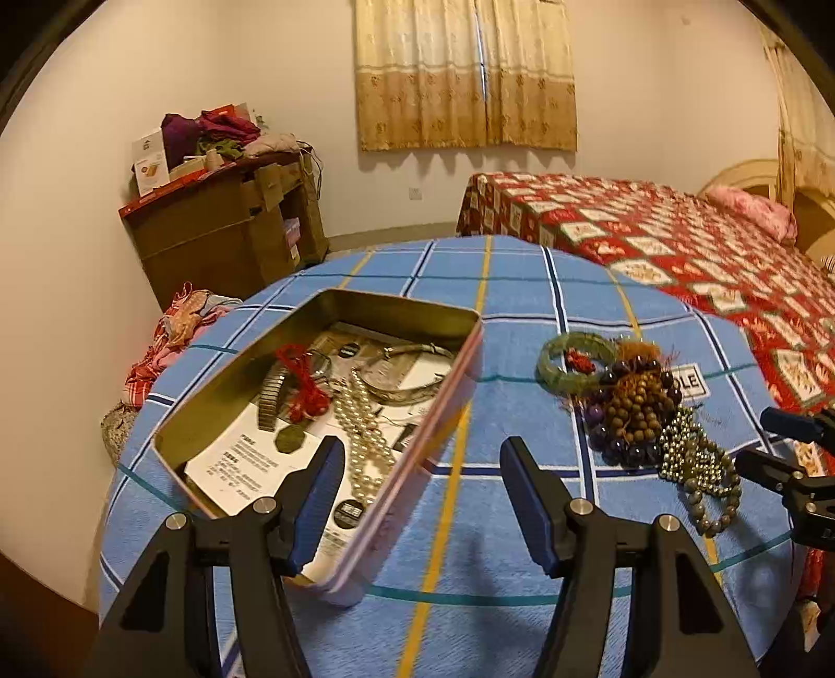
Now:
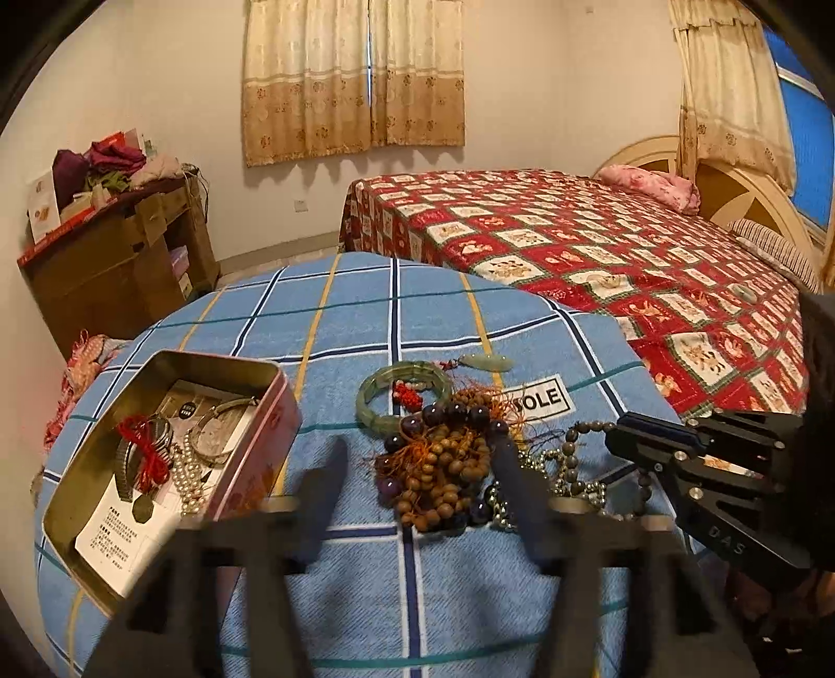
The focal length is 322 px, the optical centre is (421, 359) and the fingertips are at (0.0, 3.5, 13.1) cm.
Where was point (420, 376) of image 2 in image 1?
[588, 347]
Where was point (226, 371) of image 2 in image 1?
[404, 316]
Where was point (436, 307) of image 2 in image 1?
[590, 293]
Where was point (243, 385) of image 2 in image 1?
[419, 332]
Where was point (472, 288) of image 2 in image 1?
[619, 281]
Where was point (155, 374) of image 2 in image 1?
[317, 311]
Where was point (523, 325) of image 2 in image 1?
[666, 319]
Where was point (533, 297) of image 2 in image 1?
[670, 297]
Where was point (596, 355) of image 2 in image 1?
[724, 353]
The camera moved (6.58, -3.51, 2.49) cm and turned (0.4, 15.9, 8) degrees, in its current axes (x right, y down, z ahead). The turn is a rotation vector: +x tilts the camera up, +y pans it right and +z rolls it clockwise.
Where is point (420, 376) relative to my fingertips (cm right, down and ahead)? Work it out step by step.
Match in image 1: (588, 347)
Lens distortion: too large to triangulate
Estimated depth: about 24.0 cm
Right of the camera = (x - centre x) * depth / focal length = (420 - 421) * 24.0 / 322 = -0.1 cm
Down from the camera = (y - centre y) * depth / focal length = (376 - 359) * 24.0 / 322 = 1.3 cm
From the fingertips = (right, down, depth) - fingertips = (-0.1, 1.3, 24.0) - (0.0, 3.5, 13.1) = (-0.1, -2.2, 10.9) cm
If I closed now, would that point be between the fingertips? no
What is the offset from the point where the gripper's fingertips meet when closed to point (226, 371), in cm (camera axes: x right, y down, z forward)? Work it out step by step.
Match in image 1: (404, 316)
Lens distortion: too large to triangulate
Estimated depth: about 21.1 cm
Right of the camera: about -14.7 cm
Down from the camera: about 0.9 cm
From the fingertips = (right, down, depth) - fingertips = (-14.7, 0.9, 21.1) - (0.0, 3.5, 13.1) = (-14.7, -2.6, 8.0) cm
If I closed now, would that point be between the fingertips? no
